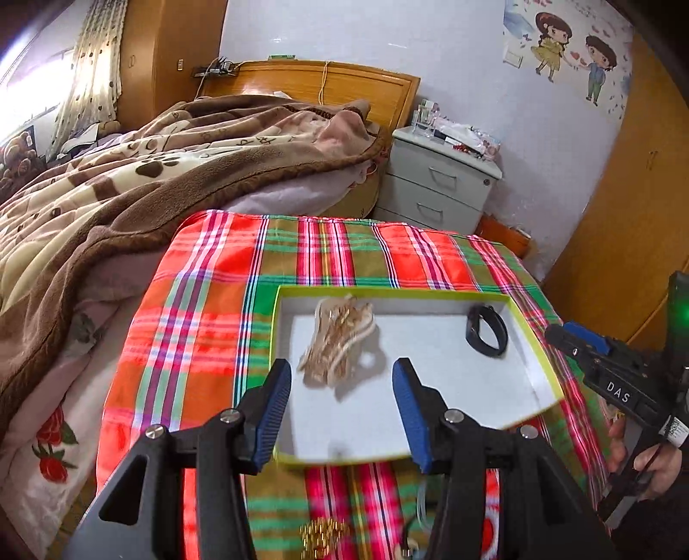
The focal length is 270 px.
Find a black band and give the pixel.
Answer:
[486,329]

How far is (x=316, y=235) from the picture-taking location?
34.3 cm

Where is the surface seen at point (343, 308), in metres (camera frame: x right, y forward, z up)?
(0.002, 0.209, -0.010)

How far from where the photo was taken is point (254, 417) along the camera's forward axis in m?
0.077

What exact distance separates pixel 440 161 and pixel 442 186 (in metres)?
0.091

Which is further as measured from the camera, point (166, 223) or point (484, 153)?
point (484, 153)

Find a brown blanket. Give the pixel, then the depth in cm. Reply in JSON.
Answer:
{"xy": [128, 181], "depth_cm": 46.3}

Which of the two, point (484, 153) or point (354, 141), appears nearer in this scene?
point (354, 141)

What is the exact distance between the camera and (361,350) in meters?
0.232

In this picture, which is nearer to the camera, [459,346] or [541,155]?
[459,346]

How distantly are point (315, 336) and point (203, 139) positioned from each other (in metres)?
0.891

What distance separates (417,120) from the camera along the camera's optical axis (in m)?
0.780

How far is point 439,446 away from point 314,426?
0.130 metres

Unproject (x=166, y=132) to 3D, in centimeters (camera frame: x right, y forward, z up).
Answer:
(-72.7, 76.8, 68.4)

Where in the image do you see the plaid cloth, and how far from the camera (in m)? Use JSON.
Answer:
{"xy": [206, 310], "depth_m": 0.231}

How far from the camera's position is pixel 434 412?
81mm

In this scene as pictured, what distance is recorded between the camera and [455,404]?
0.205 m

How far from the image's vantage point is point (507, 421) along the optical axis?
19.6 cm

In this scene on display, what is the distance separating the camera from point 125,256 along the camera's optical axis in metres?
0.287

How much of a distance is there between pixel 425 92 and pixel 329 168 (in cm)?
90.7
